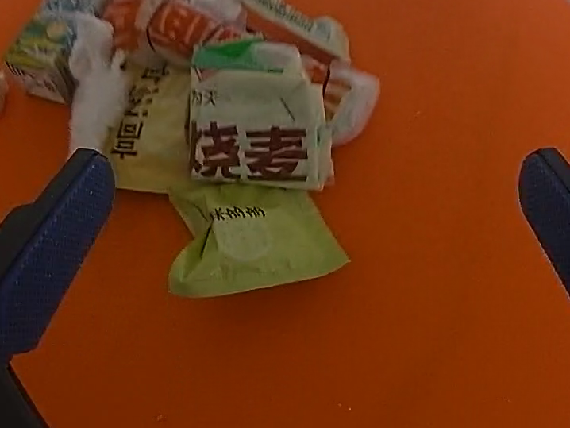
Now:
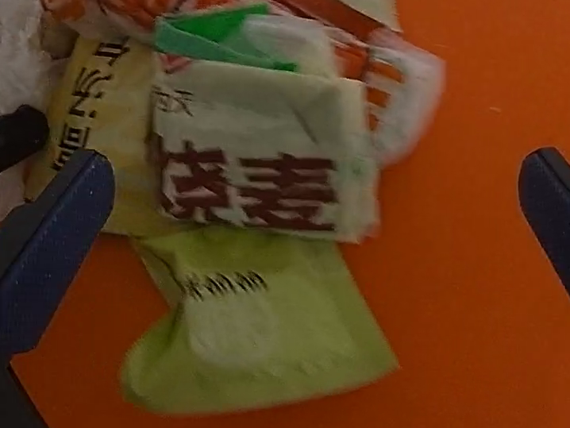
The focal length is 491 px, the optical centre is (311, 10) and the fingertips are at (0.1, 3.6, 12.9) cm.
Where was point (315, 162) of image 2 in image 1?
[293, 132]
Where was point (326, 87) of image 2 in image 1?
[300, 81]
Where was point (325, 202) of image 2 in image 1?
[300, 159]
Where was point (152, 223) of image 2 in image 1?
[185, 184]
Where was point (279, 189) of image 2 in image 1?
[270, 151]
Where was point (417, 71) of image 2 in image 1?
[360, 83]
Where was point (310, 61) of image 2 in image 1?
[290, 67]
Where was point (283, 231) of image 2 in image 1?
[273, 183]
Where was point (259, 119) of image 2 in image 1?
[258, 105]
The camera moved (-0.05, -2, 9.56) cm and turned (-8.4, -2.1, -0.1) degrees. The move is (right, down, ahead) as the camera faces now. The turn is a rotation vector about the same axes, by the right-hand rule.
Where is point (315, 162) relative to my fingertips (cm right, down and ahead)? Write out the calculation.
Same point in image 1: (293, 132)
Lens distortion: small
Corrected for the turn = (293, 132) rotated by (8.4, 2.1, 0.1) degrees = (311, 58)
Disparity in y = 58 − 162 = -104 px
Pixels from centre = 58 − 10 = 48 px
Depth = (focal length × move down − pixels from centre × move ahead) ÷ disparity = (491 × (-2) − 48 × 9.56) ÷ (-104) = (-982 − 458.88) ÷ (-104) = -1440.88 ÷ (-104) = 13.9 cm
Right of the camera = (x − centre x) × depth ÷ focal length = (315 − 311) × 13.9 ÷ 491 = 0.1 cm
Down from the camera = (y − centre y) × depth ÷ focal length = (162 − 10) × 13.9 ÷ 491 = 4.3 cm
Offset = (right, down, depth) − fingertips = (0.1, 4.3, 13.9) − (0.1, 3.6, 12.9) = (0.0, 0.7, 1.0) cm
Would the fingertips close on that exact spot? maybe
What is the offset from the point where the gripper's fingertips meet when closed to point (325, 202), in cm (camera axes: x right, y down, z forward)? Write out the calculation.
Same point in image 1: (300, 159)
Lens distortion: small
Corrected for the turn = (300, 159) rotated by (8.4, 2.1, 0.1) degrees = (318, 83)
Disparity in y = 83 − 202 = -119 px
Pixels from centre = 83 − 10 = 73 px
Depth = (focal length × move down − pixels from centre × move ahead) ÷ disparity = (491 × (-2) − 73 × 9.56) ÷ (-119) = (-982 − 697.88) ÷ (-119) = -1679.88 ÷ (-119) = 14.1 cm
Right of the camera ≈ 0.4 cm
Down from the camera ≈ 5.8 cm
Offset = (right, down, depth) − fingertips = (0.4, 5.8, 14.1) − (0.1, 3.6, 12.9) = (0.3, 2.2, 1.2) cm
Would the fingertips close on that exact spot? no
